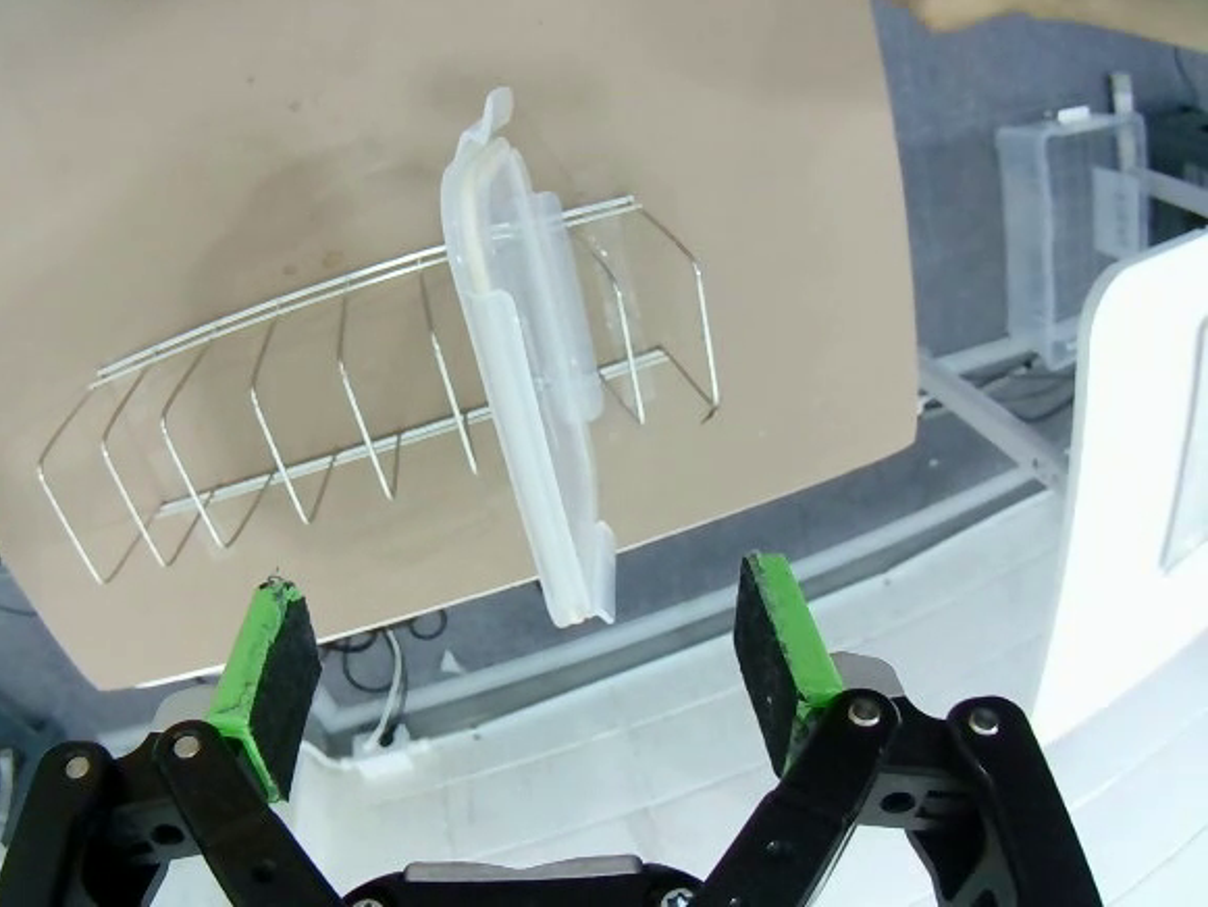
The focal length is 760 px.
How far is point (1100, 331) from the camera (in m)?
0.460
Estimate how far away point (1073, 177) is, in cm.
133.2
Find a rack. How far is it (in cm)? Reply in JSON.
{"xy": [373, 448], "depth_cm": 39.4}
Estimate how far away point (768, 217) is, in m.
0.387
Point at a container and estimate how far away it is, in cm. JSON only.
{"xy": [1075, 209], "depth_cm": 136.2}
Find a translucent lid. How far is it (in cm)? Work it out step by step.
Position in the image: (558, 500)
Edges: (479, 123), (596, 615)
Span in the image = √((596 - 479)² + (615 - 123)²) = 506 px
Real span ≈ 17.9 cm
Depth = focal length × real span / span in the image = 760 × 17.9 / 506 = 26.9 cm
